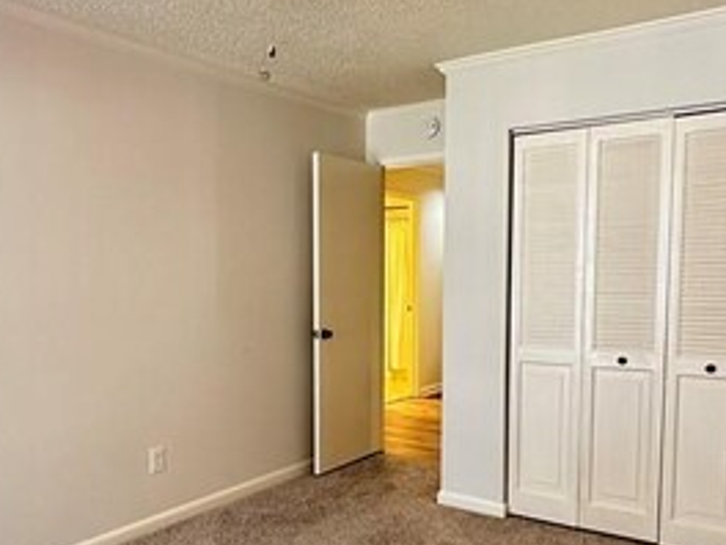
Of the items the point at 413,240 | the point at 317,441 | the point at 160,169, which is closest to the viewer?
the point at 160,169

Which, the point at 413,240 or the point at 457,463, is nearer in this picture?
the point at 457,463

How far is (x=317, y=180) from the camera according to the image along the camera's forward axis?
14.3 feet

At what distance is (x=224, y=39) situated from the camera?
3.41m

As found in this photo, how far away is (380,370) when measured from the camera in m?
5.02

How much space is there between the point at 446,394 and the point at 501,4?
1894 mm

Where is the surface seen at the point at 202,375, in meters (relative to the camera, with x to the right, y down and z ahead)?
(-0.85, 0.55, 3.76)

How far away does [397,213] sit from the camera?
7.40 metres

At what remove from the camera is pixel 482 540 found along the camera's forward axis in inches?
134

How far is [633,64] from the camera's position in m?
3.43

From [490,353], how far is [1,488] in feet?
7.71

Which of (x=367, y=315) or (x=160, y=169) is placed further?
(x=367, y=315)

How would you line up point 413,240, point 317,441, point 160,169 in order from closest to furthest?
1. point 160,169
2. point 317,441
3. point 413,240

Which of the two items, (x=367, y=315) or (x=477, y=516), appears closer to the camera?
(x=477, y=516)

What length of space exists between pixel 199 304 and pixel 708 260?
2348 mm

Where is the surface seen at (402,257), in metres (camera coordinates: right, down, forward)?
(0.36, -0.10, 7.39)

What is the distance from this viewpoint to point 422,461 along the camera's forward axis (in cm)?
485

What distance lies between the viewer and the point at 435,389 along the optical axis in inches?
293

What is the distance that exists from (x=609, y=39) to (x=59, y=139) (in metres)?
2.41

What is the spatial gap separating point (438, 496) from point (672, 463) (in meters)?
1.22

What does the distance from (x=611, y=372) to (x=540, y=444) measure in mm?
505

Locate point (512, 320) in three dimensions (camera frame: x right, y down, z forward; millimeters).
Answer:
(726, 262, 3734)

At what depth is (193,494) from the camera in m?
3.69
